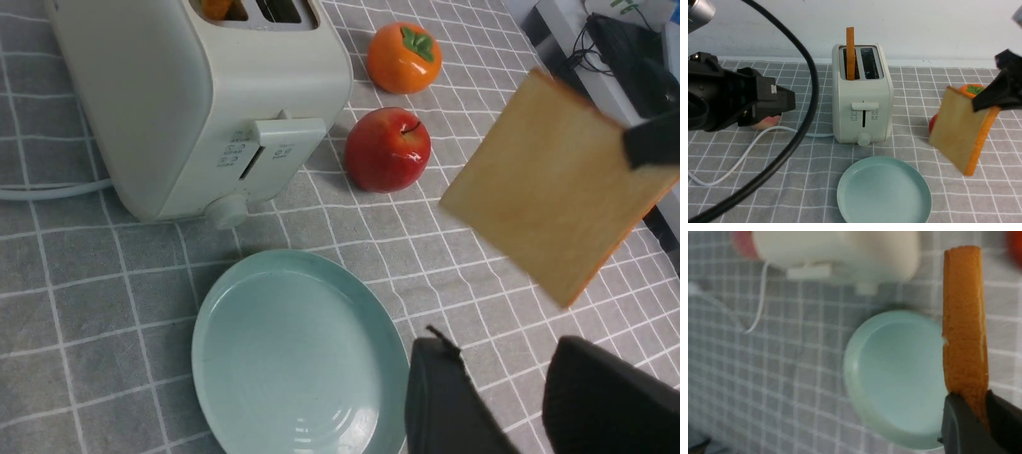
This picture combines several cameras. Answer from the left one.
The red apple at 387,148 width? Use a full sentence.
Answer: The red apple at 387,148 measures 8.2 cm across.
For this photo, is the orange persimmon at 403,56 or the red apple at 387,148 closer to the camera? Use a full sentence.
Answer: Between the orange persimmon at 403,56 and the red apple at 387,148, the one that comes first in depth is the red apple.
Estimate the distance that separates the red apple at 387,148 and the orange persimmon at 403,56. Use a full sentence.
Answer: Measured point to point, the red apple at 387,148 and the orange persimmon at 403,56 are 15.5 cm apart.
